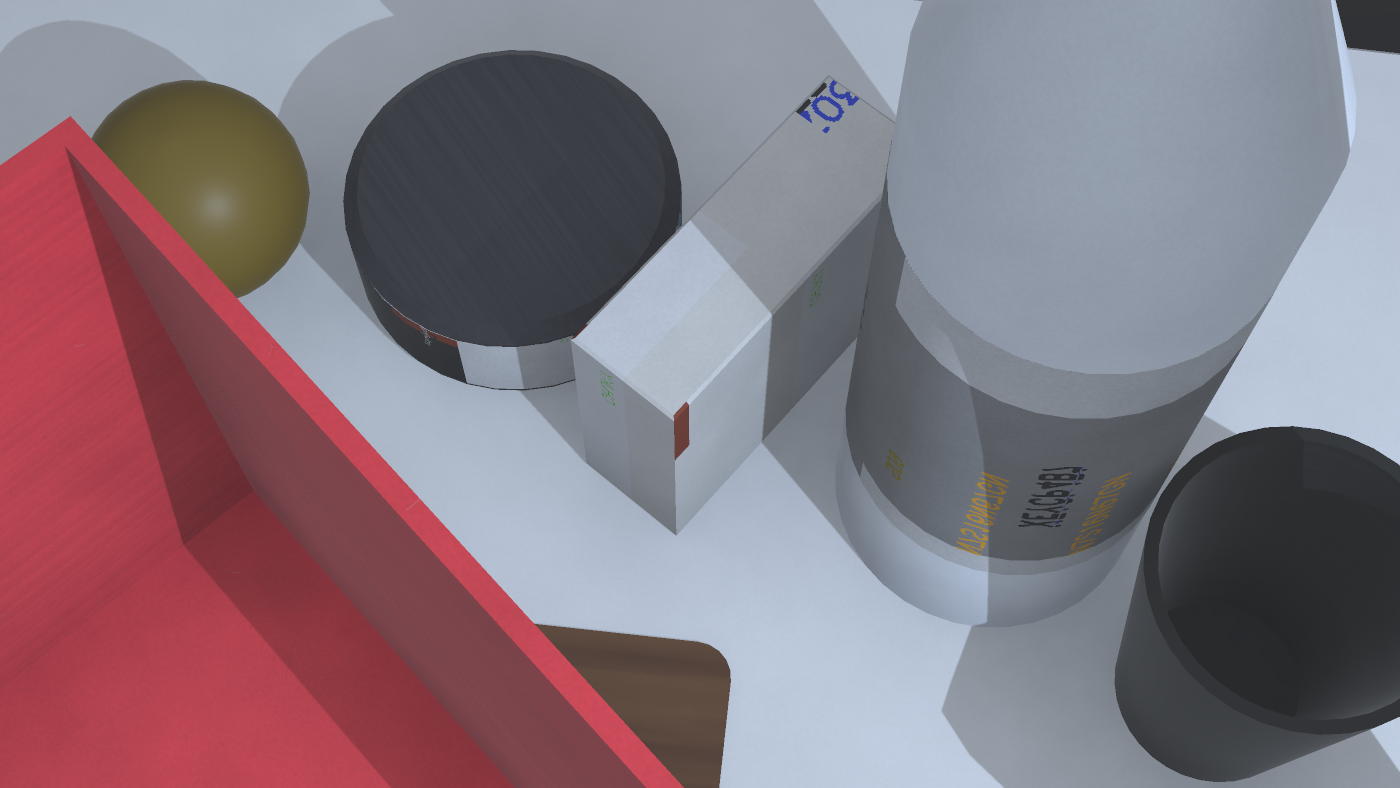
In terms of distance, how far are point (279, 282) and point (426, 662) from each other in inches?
5.28

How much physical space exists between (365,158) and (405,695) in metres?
0.134

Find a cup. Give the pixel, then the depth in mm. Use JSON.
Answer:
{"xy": [1265, 605], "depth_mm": 489}

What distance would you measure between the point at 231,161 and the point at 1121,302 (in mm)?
243

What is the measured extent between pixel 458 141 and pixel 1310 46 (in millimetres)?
256

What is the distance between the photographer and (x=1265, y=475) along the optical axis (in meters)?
0.441

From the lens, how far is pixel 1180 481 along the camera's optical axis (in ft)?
1.391

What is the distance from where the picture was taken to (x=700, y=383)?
0.443m

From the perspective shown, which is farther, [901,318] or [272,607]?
[272,607]

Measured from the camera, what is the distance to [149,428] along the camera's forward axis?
0.449 m

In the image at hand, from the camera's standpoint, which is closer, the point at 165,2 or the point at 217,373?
the point at 217,373

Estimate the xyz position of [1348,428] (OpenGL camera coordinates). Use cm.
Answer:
(16.6, -0.9, -52.0)

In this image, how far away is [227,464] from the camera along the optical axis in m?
0.488

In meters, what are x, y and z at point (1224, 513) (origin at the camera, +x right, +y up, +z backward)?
(0.117, -0.027, -0.455)

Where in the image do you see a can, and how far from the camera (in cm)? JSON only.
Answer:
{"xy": [507, 211], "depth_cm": 50.5}

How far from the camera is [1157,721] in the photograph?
45.6cm

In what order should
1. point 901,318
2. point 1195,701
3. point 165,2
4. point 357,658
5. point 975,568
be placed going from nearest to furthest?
point 901,318, point 1195,701, point 975,568, point 357,658, point 165,2

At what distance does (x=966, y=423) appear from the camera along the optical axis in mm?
397

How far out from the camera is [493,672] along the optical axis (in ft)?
1.201
